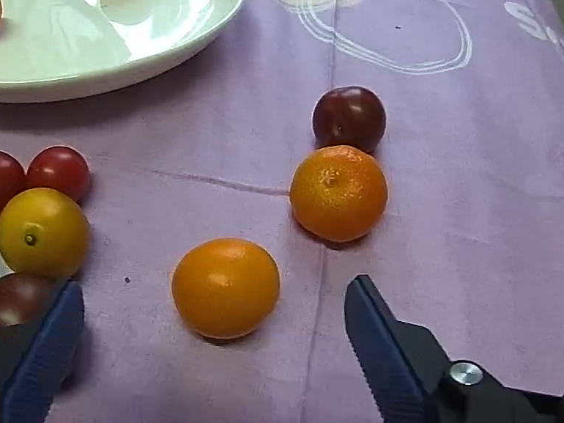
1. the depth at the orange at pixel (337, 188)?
7.3 inches
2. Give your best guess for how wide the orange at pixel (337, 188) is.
1.7 inches
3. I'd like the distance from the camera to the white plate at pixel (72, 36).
11.1 inches
